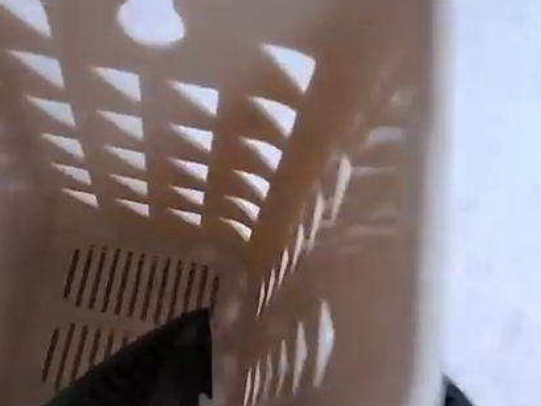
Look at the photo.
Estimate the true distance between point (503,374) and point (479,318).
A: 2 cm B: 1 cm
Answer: A
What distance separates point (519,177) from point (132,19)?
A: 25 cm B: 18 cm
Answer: B
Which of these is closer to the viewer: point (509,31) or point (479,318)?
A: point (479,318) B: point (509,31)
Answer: A
